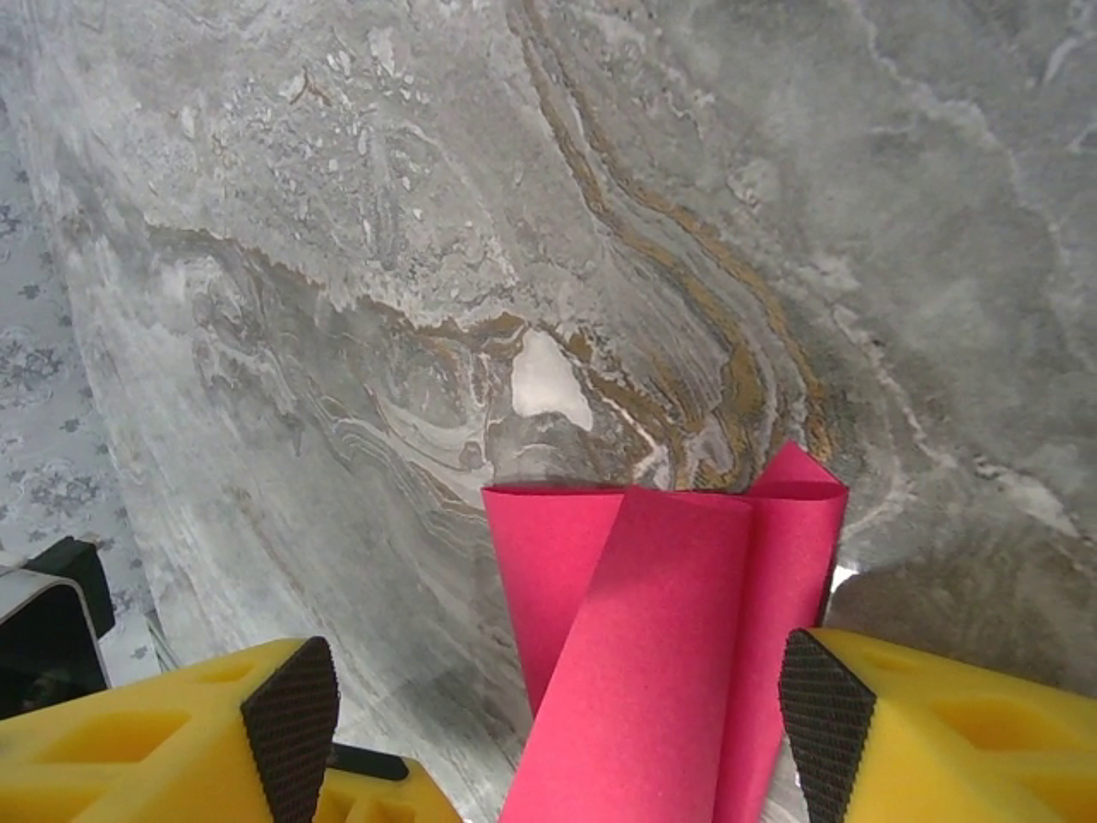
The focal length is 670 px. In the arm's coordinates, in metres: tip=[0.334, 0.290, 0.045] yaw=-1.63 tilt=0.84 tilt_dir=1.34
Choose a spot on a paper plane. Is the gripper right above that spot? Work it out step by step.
Paper plane: pixel (669, 635)
Spot straight below the gripper: (635, 617)
Gap right in the picture ≈ 0.005 m
Gap up in the picture ≈ -0.002 m
Picture right, in the arm's axes = (cos(yaw), sin(yaw)) = (cos(-1.63), sin(-1.63)) = (-0.059, -0.998)
Picture up, in the arm's axes = (-sin(yaw), cos(yaw)) = (0.998, -0.059)
Move = gap right * picture right + gap up * picture up = 0.005 * (-0.059, -0.998) + (-0.002) * (0.998, -0.059) = (-0.002, -0.005) m
New position = tip + move = (0.334, 0.290) + (-0.002, -0.005) = (0.332, 0.285) m
Distance to move = sqrt((-0.002)^2 + (-0.005)^2) = 0.005 m
Lined up (within 0.02 m)? 0.005 < 0.02, so yes
